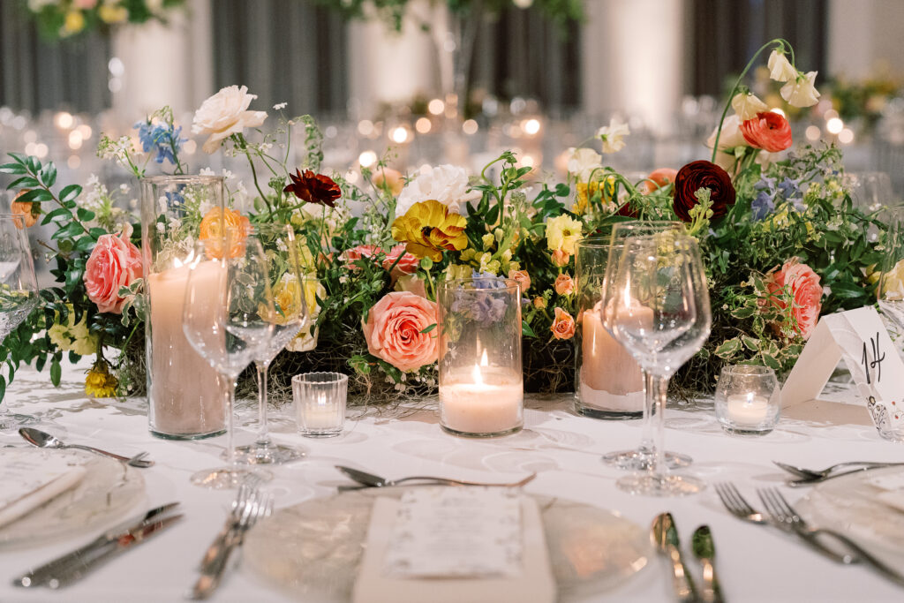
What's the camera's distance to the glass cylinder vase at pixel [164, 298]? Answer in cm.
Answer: 142.2
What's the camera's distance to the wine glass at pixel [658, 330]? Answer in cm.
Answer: 124.9
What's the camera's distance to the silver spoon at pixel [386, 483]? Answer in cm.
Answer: 126.2
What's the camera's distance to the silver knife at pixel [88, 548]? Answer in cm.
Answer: 113.0
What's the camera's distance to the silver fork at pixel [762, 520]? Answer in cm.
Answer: 118.7
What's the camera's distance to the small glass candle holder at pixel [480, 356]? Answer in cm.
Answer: 144.4
